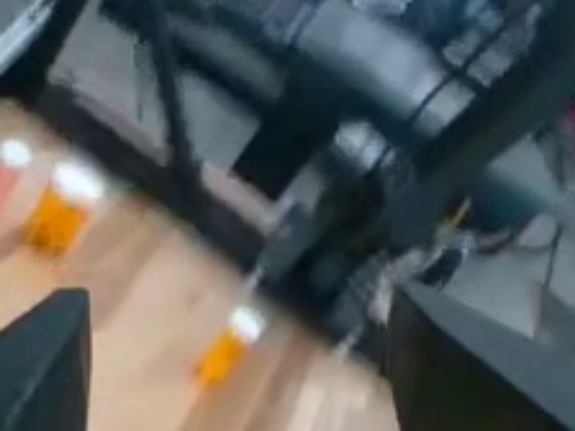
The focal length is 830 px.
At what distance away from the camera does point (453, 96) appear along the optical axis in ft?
4.476

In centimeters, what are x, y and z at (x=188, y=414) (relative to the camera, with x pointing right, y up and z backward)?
(-7.4, -14.5, -60.6)

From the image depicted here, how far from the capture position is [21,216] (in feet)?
2.201

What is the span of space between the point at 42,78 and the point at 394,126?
0.531 metres

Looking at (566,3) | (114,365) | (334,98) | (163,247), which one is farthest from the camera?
(334,98)

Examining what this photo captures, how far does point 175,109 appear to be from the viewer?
2.591 feet

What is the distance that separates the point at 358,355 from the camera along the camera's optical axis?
0.833 m

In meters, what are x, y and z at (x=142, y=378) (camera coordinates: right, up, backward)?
(-0.108, -0.120, -0.604)

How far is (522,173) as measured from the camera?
1.255 metres

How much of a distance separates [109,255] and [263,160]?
56.0 cm

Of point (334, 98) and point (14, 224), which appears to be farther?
point (334, 98)

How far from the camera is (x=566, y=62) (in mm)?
652

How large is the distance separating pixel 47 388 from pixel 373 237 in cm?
70.1

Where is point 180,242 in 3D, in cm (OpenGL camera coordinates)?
(-10.7, -2.6, -80.6)

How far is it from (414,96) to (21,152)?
2.297ft

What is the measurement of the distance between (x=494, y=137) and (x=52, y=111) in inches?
16.81

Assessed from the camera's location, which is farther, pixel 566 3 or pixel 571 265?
pixel 571 265

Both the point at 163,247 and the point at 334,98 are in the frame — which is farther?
the point at 334,98

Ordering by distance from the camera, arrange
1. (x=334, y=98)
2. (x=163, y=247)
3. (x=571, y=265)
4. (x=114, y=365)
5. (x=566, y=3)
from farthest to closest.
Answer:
(x=571, y=265)
(x=334, y=98)
(x=163, y=247)
(x=566, y=3)
(x=114, y=365)

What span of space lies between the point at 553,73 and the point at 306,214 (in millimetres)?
269

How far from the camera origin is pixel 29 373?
0.249ft

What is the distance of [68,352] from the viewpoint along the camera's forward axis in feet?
0.282

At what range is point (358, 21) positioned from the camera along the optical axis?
4.721ft
